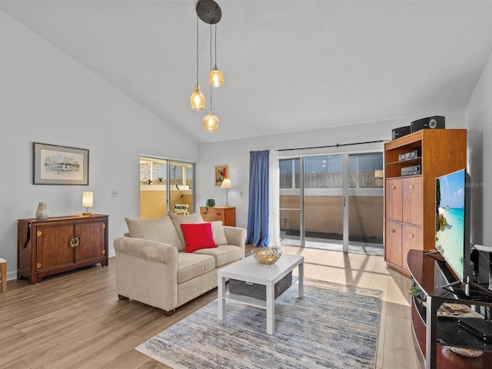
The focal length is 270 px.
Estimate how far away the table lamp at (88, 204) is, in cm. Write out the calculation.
Edge pixels: (88, 191), (87, 215)
Actual size ≈ 37.6 cm
Apparent size = √((88 - 87)² + (215 - 191)²) = 24 px
Distance = focal length · actual size / apparent size = 270 · 37.6 / 24 = 423.0 cm
